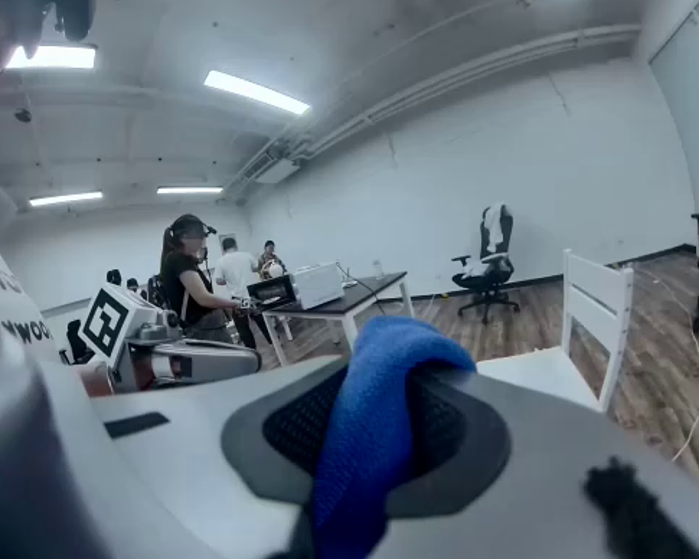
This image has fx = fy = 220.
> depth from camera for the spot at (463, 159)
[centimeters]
Around 232.5 centimeters.
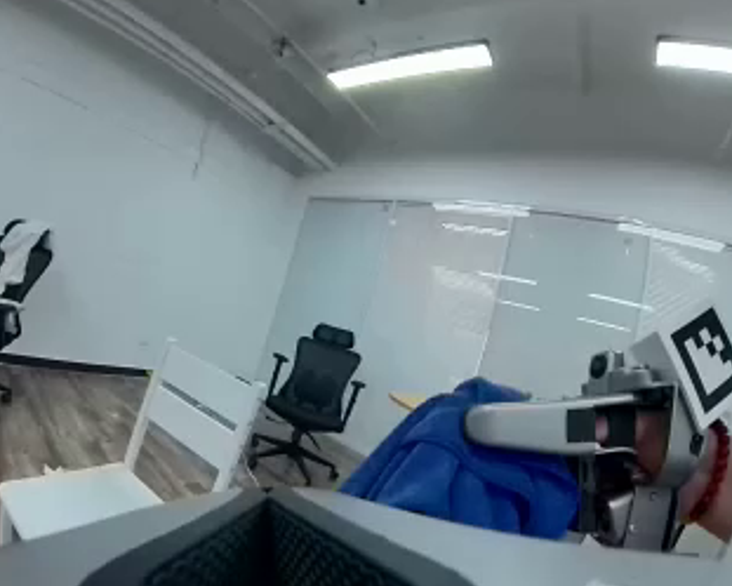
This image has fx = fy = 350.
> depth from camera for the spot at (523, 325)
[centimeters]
Around 283.5 centimeters.
